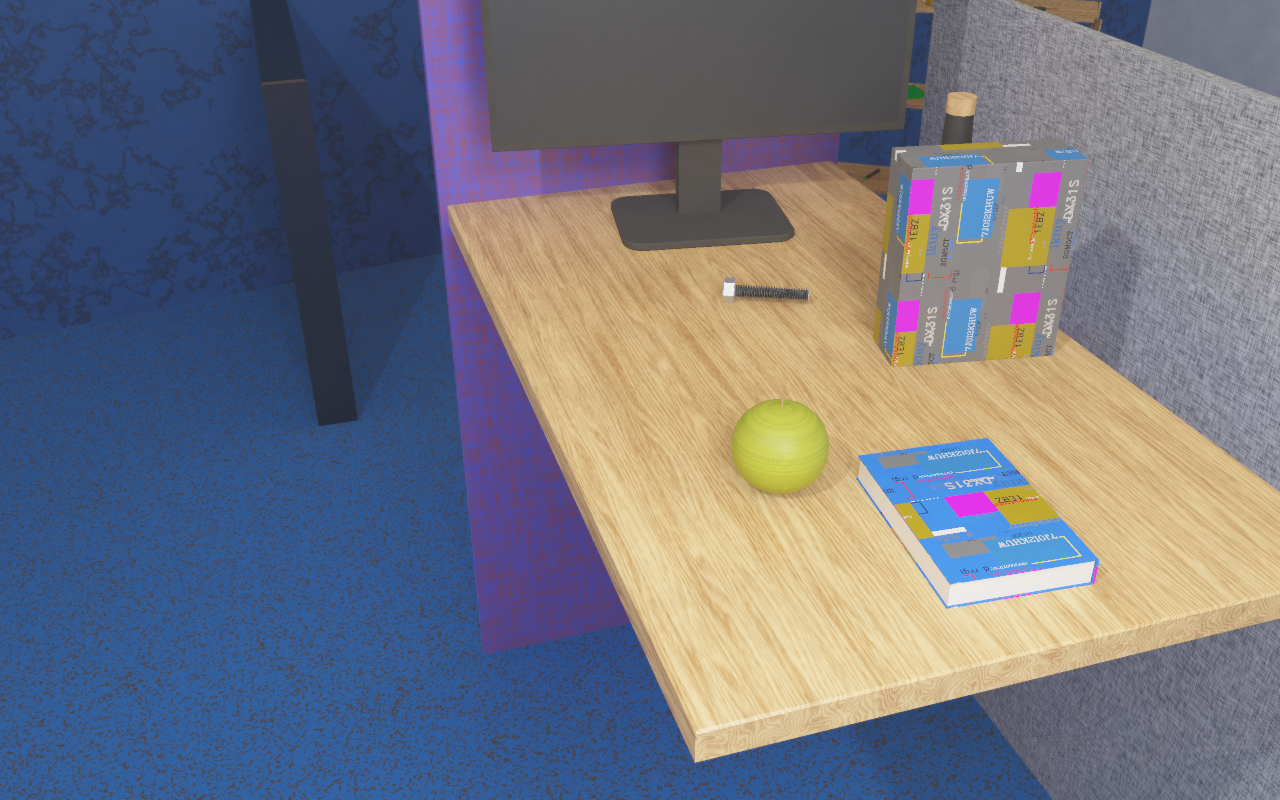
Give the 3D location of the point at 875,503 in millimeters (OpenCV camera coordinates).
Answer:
(199, 88, 1013)

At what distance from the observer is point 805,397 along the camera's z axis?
3.836 ft

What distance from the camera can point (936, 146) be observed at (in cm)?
116.7

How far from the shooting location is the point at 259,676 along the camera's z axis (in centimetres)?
198.6

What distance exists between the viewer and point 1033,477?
1.046m

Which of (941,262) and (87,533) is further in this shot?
(87,533)

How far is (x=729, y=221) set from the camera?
5.047 ft

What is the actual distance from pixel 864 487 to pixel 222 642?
1.413m

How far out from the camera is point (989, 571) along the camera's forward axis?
896 mm

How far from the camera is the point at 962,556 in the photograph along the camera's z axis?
0.912m

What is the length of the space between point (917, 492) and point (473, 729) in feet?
3.640

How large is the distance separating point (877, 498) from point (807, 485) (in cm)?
6.0

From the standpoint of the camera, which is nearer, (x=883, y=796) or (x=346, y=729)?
(x=883, y=796)

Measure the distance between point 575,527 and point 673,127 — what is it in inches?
28.79

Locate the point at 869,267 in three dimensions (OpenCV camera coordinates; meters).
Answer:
(0.275, -0.159, 1.434)

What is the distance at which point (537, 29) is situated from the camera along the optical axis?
1.408 m

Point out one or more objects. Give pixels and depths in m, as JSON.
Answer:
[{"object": "bolt", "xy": [760, 292], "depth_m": 1.342}, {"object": "book", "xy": [974, 523], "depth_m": 0.948}]

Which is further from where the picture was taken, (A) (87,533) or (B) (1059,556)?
(A) (87,533)
